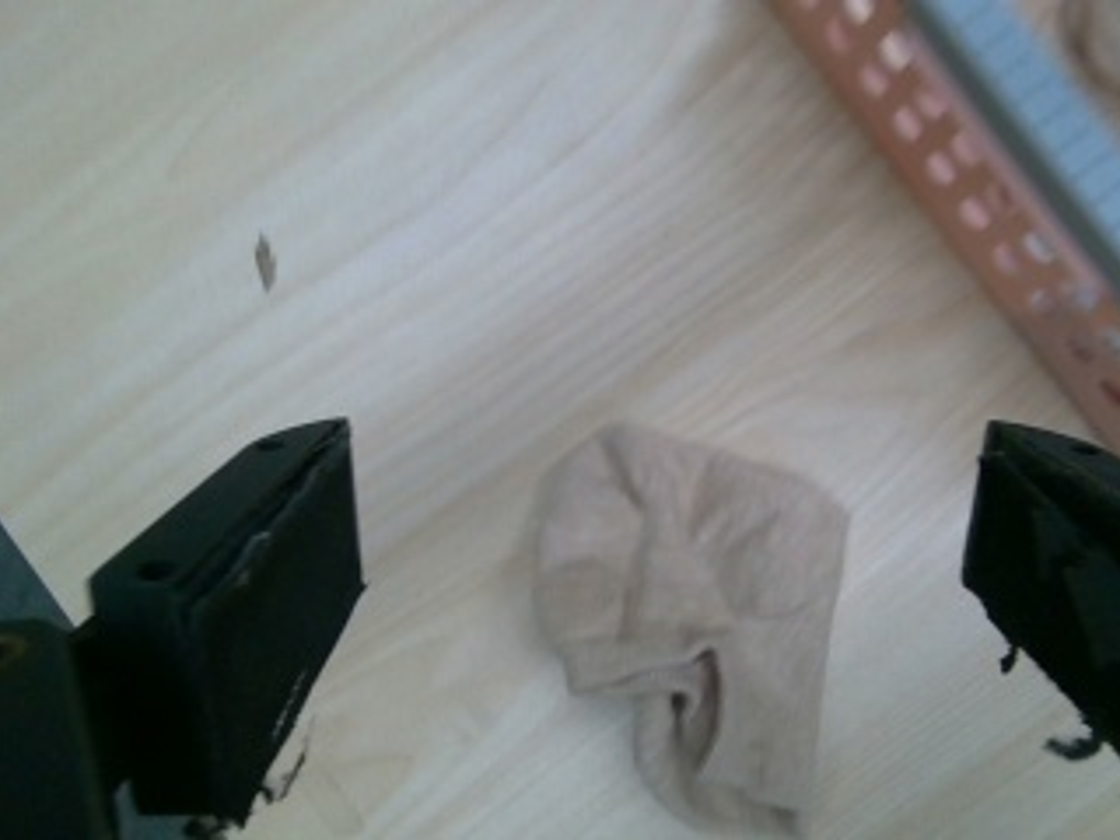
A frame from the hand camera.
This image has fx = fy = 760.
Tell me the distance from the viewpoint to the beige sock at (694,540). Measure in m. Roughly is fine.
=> I'd estimate 0.22 m.
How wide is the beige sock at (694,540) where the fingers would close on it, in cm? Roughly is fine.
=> Somewhere near 9 cm.
